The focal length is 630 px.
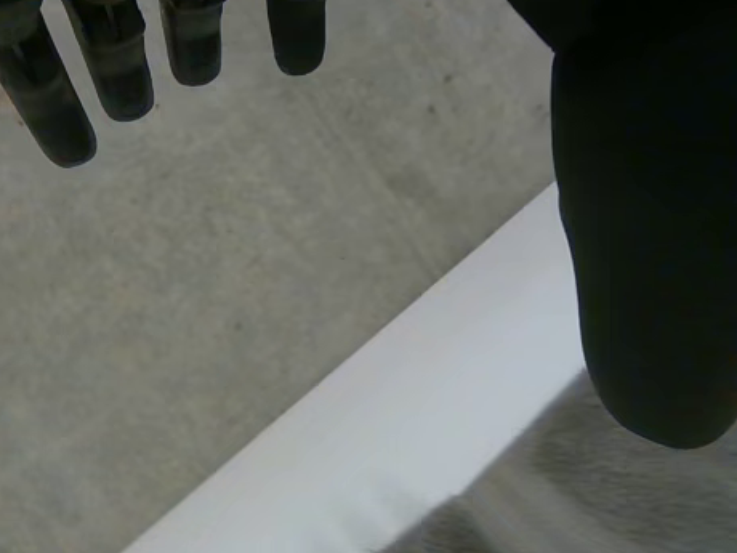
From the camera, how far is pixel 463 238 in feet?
2.352

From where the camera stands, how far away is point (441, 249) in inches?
27.87

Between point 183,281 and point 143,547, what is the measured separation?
0.260m

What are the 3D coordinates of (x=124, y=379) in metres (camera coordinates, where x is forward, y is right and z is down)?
(0.594, -0.239, 0.100)

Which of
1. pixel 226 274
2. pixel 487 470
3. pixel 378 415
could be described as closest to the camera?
pixel 487 470

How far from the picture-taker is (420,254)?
700mm

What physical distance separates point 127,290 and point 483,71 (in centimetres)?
45.0

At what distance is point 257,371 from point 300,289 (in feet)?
0.315

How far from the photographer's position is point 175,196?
609mm

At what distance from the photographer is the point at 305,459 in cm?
53.0

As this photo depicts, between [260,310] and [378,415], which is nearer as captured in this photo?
[378,415]

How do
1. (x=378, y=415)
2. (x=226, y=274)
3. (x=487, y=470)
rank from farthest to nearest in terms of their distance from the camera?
(x=226, y=274) → (x=378, y=415) → (x=487, y=470)

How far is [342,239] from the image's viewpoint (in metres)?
0.668

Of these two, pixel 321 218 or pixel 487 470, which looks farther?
pixel 321 218

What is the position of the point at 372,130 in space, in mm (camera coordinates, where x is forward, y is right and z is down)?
(678, 3, -153)

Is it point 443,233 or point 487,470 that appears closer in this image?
point 487,470

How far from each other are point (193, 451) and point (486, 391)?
0.323m

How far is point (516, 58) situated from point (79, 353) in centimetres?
56.5

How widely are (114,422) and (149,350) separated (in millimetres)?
79

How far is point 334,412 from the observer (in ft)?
1.894

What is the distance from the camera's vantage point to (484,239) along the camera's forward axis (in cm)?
72.4

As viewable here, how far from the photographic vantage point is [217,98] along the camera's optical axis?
0.621 metres

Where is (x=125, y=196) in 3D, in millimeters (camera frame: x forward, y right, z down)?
(593, -233, -77)
